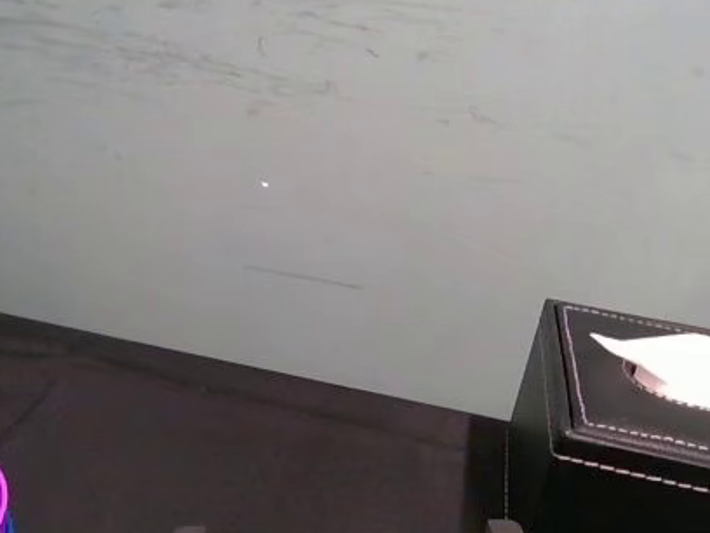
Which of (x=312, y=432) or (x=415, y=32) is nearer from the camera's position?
(x=312, y=432)

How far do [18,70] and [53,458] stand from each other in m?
0.491

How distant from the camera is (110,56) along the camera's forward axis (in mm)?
657

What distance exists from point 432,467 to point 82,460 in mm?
185

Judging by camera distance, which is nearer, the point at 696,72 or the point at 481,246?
the point at 696,72

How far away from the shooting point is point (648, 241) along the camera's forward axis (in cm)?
62.6

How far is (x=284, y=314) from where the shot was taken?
28.28 inches

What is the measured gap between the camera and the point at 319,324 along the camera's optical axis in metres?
0.715

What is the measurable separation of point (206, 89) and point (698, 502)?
1.781 ft

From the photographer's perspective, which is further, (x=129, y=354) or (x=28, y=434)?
(x=129, y=354)

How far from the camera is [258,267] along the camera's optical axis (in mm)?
704

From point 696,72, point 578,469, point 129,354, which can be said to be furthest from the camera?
point 696,72

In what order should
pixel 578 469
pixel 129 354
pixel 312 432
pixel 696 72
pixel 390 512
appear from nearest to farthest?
pixel 578 469 → pixel 390 512 → pixel 312 432 → pixel 129 354 → pixel 696 72

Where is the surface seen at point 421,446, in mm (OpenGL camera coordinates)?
(37, -102, -385)

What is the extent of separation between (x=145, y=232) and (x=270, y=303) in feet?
0.501

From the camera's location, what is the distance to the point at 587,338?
1.062 ft

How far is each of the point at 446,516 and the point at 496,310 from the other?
1.177ft

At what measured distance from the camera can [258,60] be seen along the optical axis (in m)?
0.632

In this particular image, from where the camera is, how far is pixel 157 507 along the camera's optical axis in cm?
31.2

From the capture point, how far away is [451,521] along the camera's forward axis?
0.333 metres

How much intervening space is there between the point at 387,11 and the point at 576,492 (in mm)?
458

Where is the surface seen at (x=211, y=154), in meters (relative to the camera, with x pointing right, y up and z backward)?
(-0.141, 0.109, -0.672)

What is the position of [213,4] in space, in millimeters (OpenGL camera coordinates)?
(-128, 233, -623)
